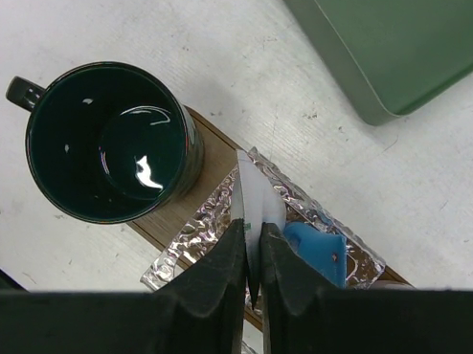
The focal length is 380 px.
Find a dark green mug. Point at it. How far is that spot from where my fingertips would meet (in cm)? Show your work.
Where the fingertips would meet: pixel (252, 231), depth ~ 14.9 cm
Dark green mug: pixel (114, 145), depth ~ 28.2 cm
Ahead = object depth - fingertip depth = 28.2 - 14.9 = 13.3 cm
Right of the fingertips ~ -10.7 cm
Down from the fingertips ~ -4.7 cm
Distance = sqrt(ahead**2 + right**2 + down**2) = sqrt(13.3**2 + (-10.7)**2 + (-4.7)**2) = 17.7 cm
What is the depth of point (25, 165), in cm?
31.3
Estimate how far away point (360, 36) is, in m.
0.316
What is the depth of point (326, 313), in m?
0.038
